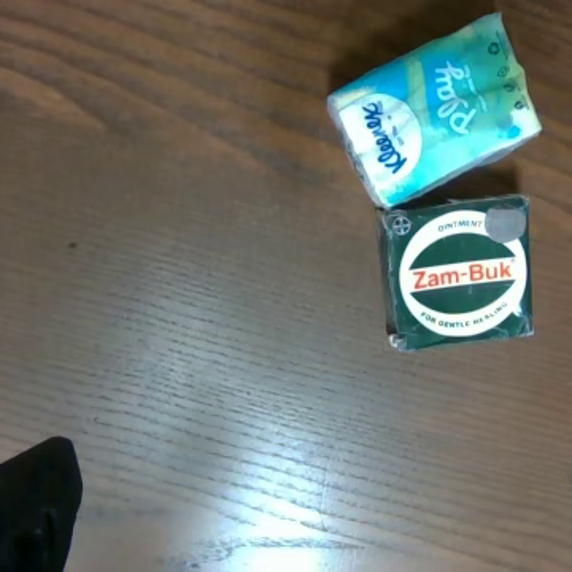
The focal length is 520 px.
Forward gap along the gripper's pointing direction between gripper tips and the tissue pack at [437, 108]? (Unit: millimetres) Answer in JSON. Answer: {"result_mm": 142}
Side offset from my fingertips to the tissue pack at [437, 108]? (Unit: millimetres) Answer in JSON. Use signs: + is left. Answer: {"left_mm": -46}
